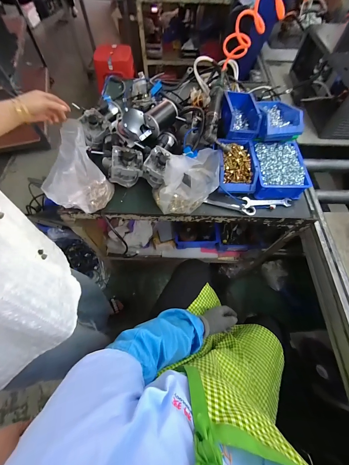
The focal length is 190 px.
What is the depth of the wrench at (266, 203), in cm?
60.8
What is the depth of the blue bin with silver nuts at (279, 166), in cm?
63.5
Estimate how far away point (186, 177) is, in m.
0.487
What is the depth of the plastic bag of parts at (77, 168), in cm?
50.2
